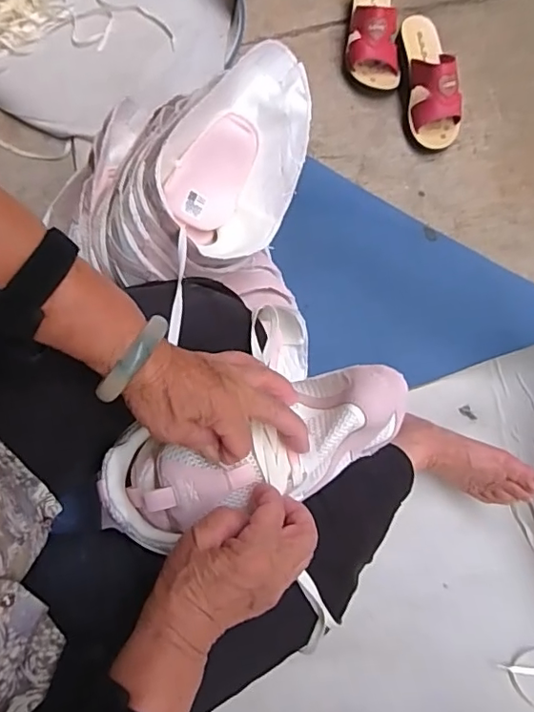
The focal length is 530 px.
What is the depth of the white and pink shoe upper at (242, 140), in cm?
55.7
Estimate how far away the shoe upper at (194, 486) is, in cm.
42.1
